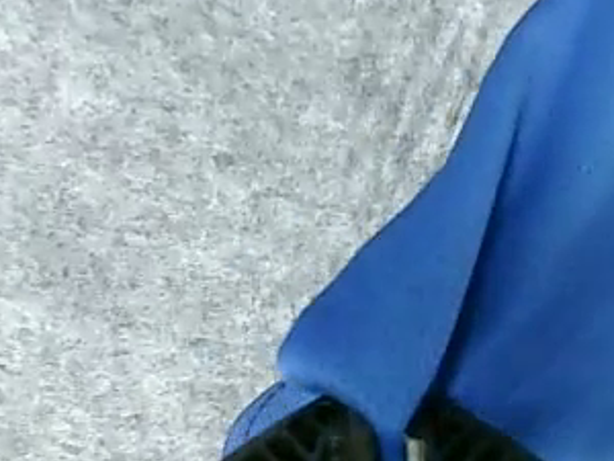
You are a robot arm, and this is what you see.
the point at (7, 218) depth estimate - 8.2 in
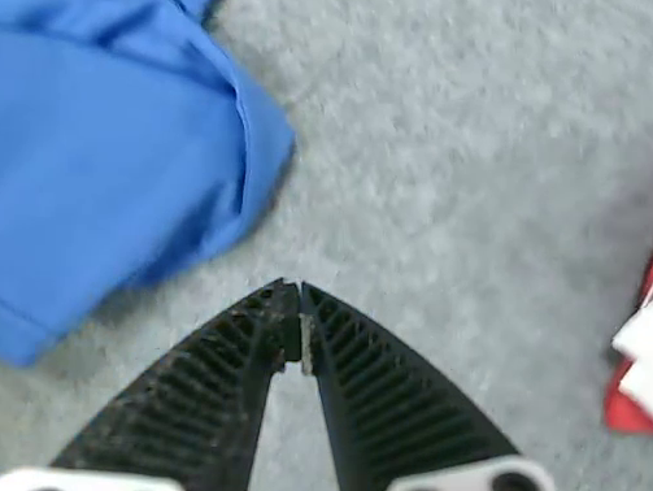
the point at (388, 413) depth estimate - 3.8 in
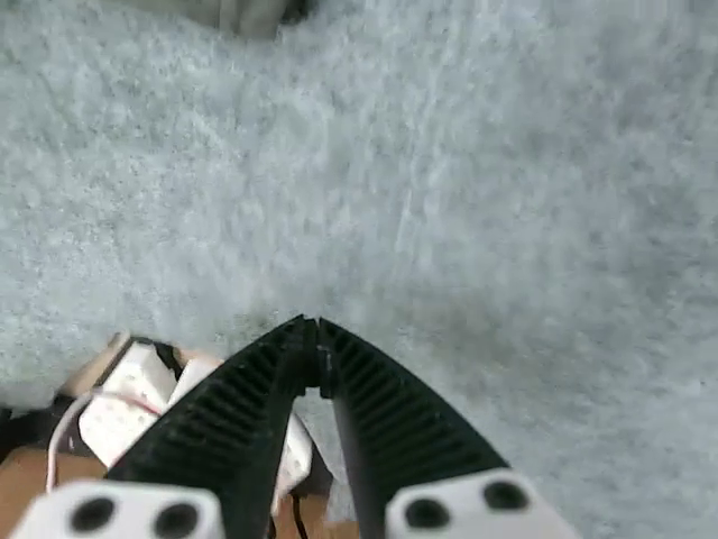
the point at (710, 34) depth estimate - 5.9 in
